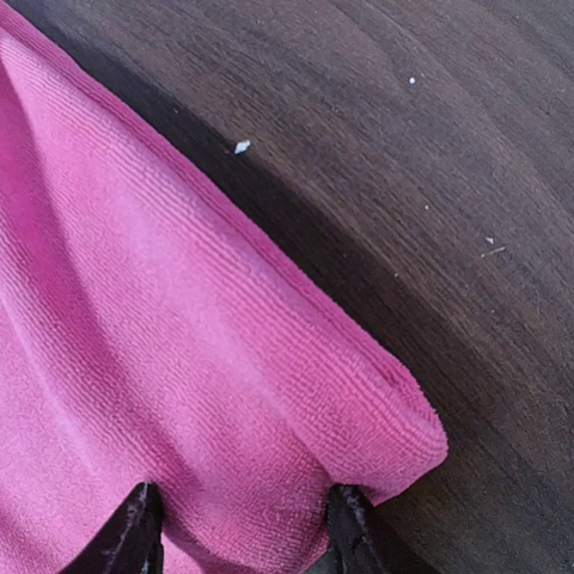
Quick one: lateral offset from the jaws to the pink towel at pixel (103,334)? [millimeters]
37 millimeters to the left
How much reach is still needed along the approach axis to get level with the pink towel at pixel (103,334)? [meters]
around 0.025 meters
